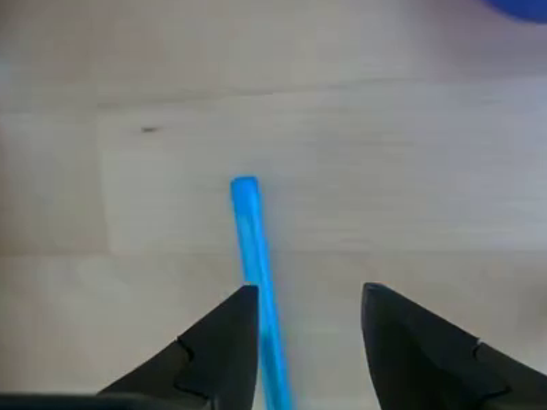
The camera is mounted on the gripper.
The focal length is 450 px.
* **estimated depth of the blue pen @ (254,254):** 13.3 cm.
* **camera-to-spot at (336,170) distance:** 13.3 cm.
* **the spot at (174,32) distance from lens:** 13.2 cm.
* **the spot at (384,235) observed depth:** 13.4 cm.
* **the spot at (269,386) distance to camera:** 13.9 cm.
* **distance camera to the spot at (531,167):** 12.9 cm.
